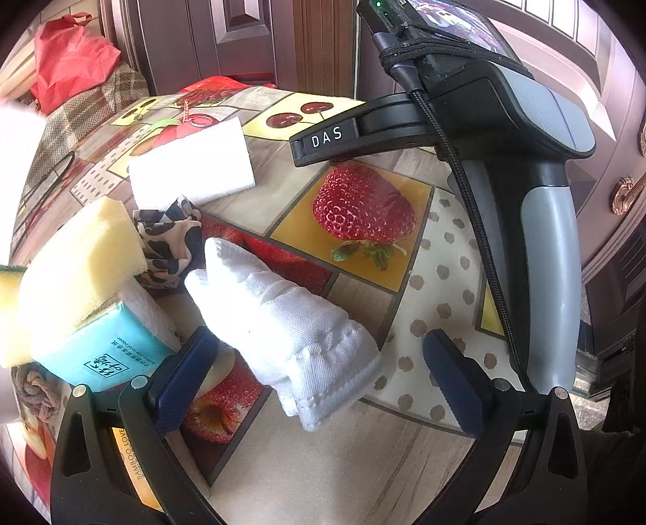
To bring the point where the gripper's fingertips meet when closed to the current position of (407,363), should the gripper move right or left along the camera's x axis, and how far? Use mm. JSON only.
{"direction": "right", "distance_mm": 41}

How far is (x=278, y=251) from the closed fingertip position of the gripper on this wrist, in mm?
48

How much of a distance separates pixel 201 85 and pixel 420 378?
864mm

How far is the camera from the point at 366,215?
0.154 m

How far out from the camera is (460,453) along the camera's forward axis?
75 millimetres

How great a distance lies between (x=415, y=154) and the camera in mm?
197

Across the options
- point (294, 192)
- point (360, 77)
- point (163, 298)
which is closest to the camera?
point (163, 298)

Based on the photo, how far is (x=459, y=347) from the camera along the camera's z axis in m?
0.105

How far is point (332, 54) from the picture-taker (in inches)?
12.31

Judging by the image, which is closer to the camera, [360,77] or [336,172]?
[336,172]

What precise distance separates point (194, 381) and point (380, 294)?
0.096 metres

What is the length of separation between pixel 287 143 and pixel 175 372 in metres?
0.200

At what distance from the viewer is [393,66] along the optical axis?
2.80 inches

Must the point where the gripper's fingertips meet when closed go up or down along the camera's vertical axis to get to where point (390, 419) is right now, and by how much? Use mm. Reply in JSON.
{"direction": "down", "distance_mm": 33}

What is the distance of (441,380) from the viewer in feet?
0.277

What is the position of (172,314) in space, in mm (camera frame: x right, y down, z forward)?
(-79, 27, 115)

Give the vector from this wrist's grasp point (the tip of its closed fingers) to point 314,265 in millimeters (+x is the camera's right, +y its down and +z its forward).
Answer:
(-2, -34, 3)

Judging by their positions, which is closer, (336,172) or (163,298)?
(163,298)

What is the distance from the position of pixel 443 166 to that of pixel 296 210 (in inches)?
5.42

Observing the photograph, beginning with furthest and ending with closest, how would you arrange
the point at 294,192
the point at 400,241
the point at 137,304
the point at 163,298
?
the point at 294,192 > the point at 400,241 > the point at 163,298 > the point at 137,304

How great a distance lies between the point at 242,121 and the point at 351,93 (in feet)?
0.785

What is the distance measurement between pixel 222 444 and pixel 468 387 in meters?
0.101

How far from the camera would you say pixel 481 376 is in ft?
0.216

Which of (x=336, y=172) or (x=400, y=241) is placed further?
(x=336, y=172)

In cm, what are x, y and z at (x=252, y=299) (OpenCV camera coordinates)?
(-2.2, 1.2, 8.2)

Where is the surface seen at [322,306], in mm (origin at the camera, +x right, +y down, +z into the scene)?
(1, 15, 86)

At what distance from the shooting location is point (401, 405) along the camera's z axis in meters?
0.093
